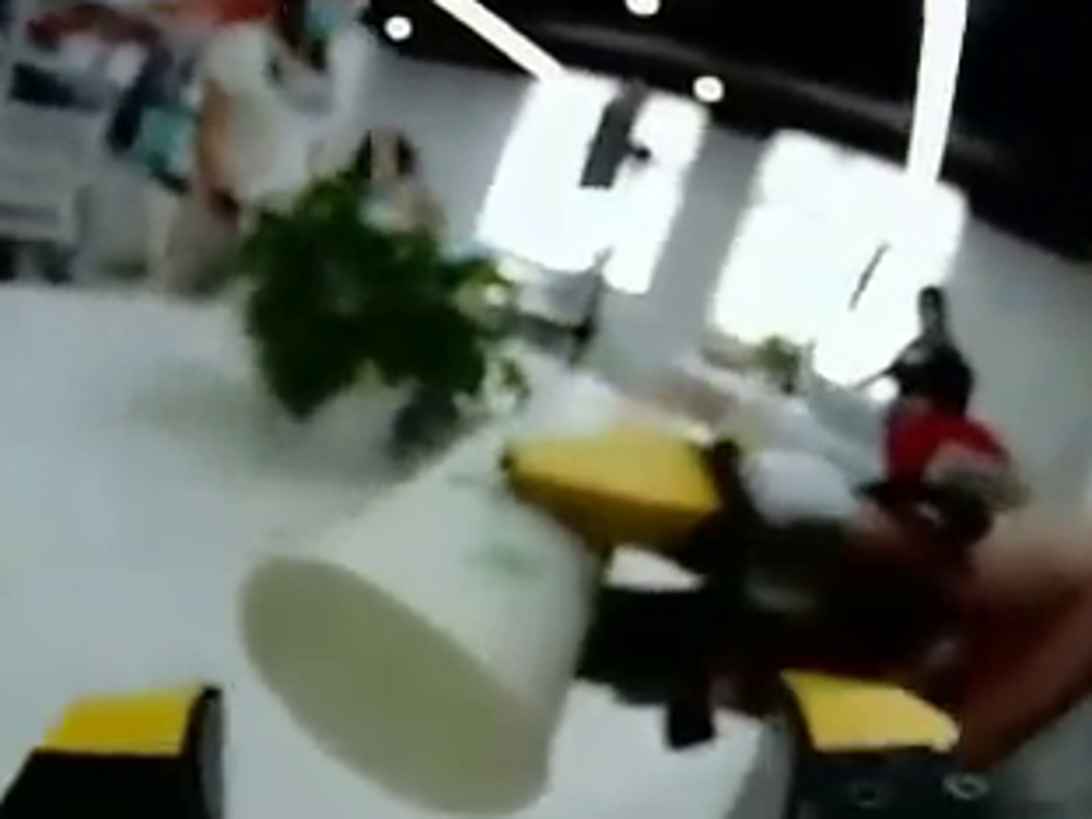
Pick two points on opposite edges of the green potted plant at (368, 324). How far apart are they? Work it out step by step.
Actual size ≈ 32.9 cm
Edge pixels: (243, 248), (491, 400)
Size in pixels = √((491 − 243)² + (400 − 248)²) = 291 px
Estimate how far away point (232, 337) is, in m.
1.219
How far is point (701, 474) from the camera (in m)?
0.173
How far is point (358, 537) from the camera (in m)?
0.139
